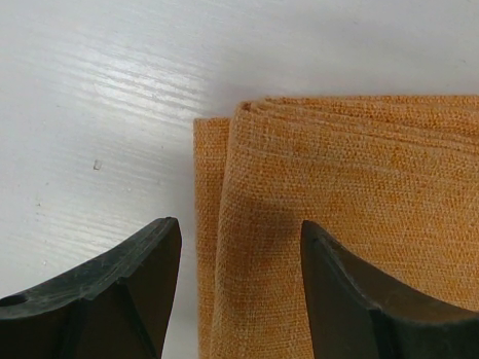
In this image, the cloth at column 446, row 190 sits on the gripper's right.
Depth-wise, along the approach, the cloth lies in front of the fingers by 2.3cm.
